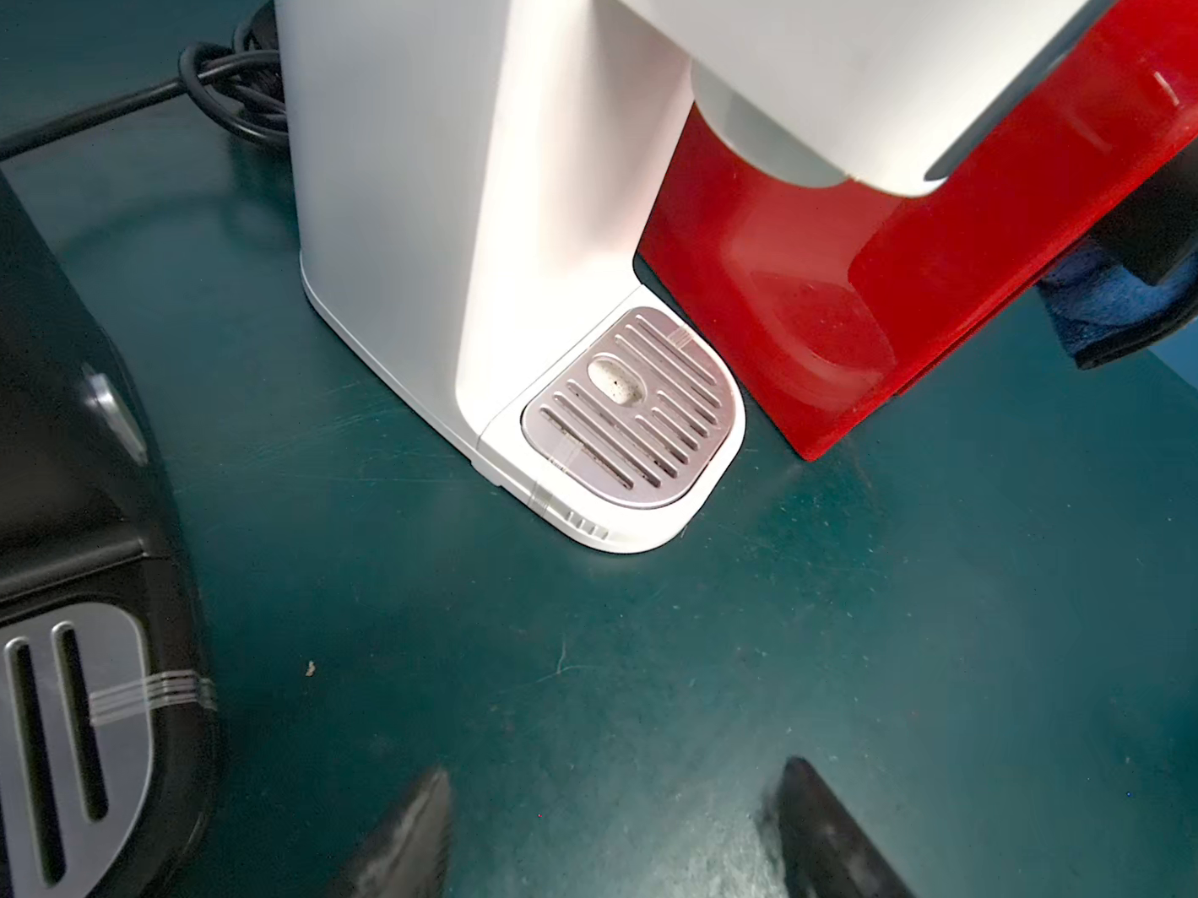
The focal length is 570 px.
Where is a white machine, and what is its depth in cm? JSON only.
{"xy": [496, 35], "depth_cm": 12.1}
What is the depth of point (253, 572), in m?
0.179
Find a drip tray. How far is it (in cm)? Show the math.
Pixel: (631, 419)
Edges: (579, 356), (698, 475)
Apparent size = √((698 - 579)² + (475 - 356)²) = 168 px
True size ≈ 6.6 cm
Distance from the camera = focal length · true size / apparent size = 570 · 6.6 / 168 = 22.4 cm
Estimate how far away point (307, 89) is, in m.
0.161
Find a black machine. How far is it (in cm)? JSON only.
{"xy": [18, 721], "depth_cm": 13.5}
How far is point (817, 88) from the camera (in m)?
0.108
